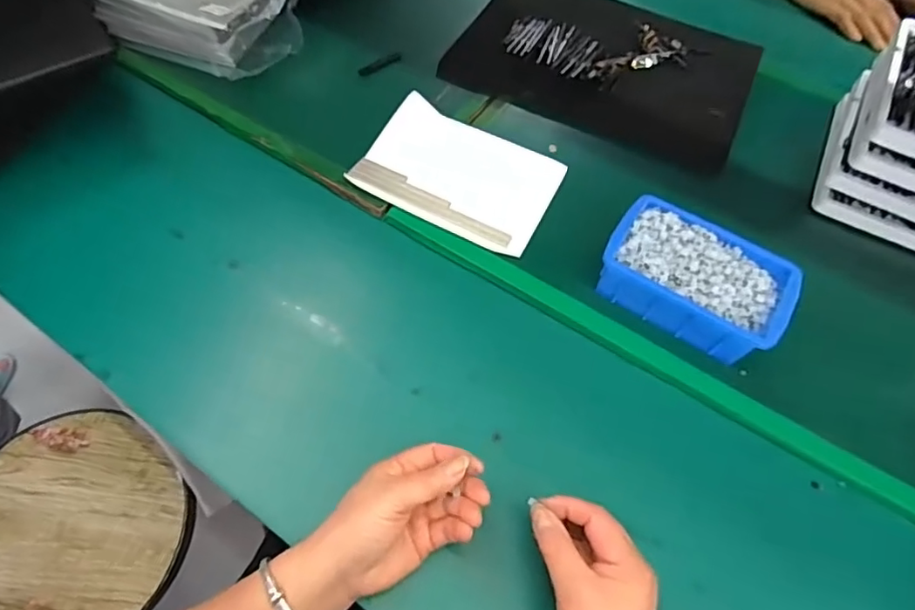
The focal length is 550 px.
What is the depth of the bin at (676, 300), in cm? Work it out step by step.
Edge pixels: (609, 239), (787, 328)
Physical size ≈ 17.9 cm
Size in the image = √((787 - 609)² + (328 - 239)²) = 199 px
Depth = focal length · physical size / size in the image = 550 · 17.9 / 199 = 49.5 cm
